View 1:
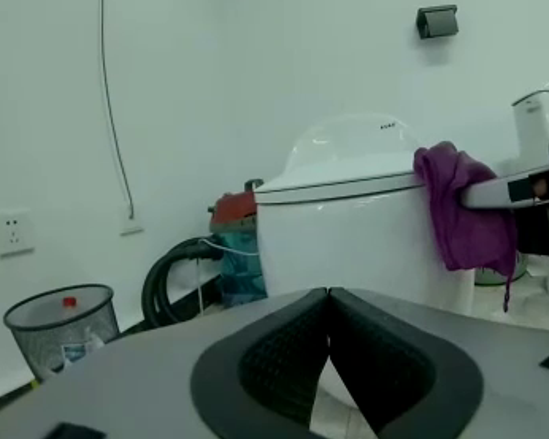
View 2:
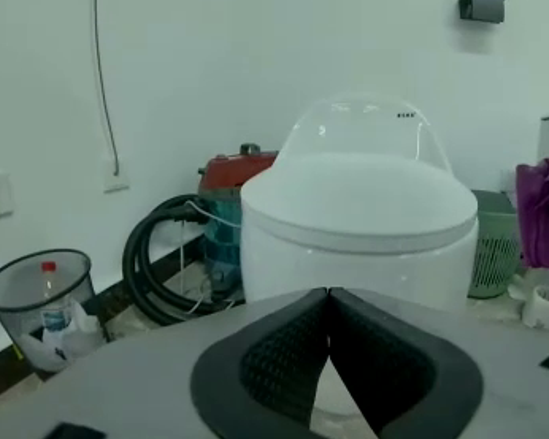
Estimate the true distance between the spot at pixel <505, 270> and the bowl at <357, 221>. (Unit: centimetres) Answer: 77.0 centimeters
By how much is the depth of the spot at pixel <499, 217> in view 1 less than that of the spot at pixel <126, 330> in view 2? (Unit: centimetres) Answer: 48.7 centimeters
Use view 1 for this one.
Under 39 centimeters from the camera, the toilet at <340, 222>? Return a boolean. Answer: true
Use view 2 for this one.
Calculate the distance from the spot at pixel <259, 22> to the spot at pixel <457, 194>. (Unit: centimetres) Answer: 114.3 centimeters
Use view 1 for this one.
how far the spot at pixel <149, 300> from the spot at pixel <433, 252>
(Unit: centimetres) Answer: 75.5 centimeters
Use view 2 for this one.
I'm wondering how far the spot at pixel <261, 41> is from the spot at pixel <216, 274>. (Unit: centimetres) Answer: 100.5 centimeters
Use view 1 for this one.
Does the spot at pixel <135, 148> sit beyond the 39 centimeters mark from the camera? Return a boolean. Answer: true
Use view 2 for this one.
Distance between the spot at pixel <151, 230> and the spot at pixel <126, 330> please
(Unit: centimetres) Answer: 31.4 centimeters
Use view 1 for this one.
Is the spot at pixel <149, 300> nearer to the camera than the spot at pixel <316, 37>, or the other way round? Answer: the spot at pixel <149, 300>
